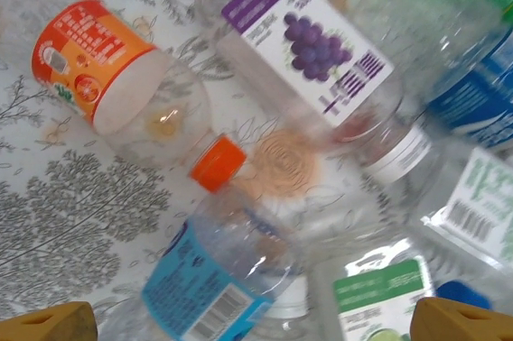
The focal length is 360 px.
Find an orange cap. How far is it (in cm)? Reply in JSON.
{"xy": [223, 159], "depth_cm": 18.8}
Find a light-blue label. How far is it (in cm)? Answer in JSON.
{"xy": [207, 311], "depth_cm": 15.1}
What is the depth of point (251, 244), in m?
0.16
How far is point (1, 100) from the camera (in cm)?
22.0
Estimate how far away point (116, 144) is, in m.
0.19
